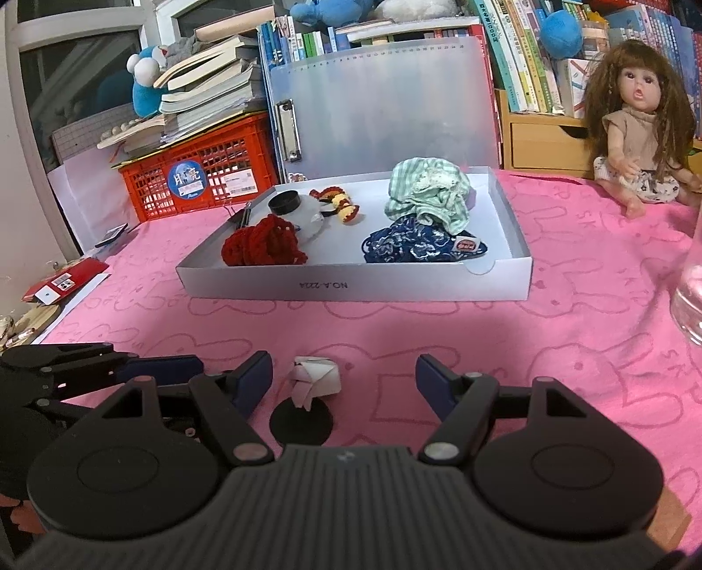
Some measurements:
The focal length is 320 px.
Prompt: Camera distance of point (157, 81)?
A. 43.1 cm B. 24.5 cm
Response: A

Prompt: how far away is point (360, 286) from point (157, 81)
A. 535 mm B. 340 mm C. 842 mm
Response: A

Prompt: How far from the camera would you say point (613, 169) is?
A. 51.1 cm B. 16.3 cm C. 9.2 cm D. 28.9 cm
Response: D

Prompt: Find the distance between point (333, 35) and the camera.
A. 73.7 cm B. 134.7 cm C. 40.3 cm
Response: C

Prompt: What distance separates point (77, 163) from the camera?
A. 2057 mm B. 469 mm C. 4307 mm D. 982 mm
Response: B

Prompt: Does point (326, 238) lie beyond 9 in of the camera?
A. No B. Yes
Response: B

